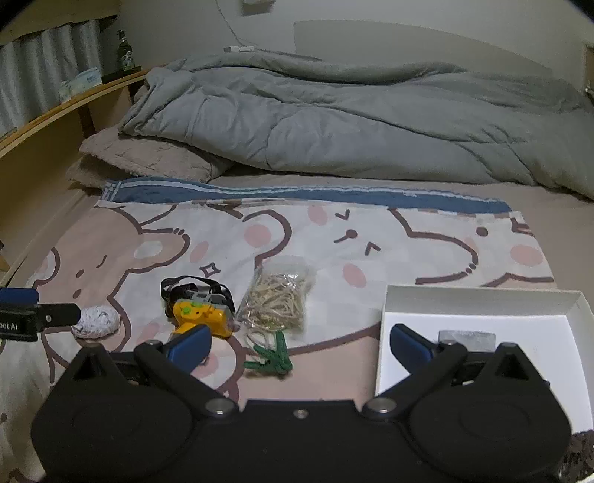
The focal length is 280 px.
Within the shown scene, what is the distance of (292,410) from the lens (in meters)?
0.056

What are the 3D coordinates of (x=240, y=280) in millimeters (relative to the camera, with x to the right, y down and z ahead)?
(-90, 33, 392)

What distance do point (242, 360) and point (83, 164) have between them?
30.84 inches

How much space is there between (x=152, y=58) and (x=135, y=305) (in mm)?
1241

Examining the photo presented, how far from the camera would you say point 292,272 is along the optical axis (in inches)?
14.83

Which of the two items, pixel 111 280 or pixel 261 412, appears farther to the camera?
pixel 111 280

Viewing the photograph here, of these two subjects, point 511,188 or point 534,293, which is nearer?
point 534,293

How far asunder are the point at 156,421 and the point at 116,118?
1179mm

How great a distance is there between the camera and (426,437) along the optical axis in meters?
0.043

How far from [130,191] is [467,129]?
83.4cm

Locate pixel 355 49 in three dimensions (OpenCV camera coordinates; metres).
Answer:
(0.201, -0.798, 0.822)

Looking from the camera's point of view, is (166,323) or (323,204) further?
(323,204)

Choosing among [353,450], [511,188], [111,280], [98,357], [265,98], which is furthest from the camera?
[265,98]

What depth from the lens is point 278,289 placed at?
342 mm

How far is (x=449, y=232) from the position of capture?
1.386ft

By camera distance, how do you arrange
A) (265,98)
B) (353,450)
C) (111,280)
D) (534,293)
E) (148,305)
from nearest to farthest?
1. (353,450)
2. (534,293)
3. (148,305)
4. (111,280)
5. (265,98)

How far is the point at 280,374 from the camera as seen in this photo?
11.21 inches

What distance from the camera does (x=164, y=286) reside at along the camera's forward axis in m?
0.353

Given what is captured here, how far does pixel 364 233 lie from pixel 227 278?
22.0cm

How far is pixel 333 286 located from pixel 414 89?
2.251 ft

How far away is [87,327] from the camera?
0.300 meters

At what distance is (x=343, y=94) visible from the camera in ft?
2.119

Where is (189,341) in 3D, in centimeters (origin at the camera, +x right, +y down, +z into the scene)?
(-4.7, 3.5, 10.5)
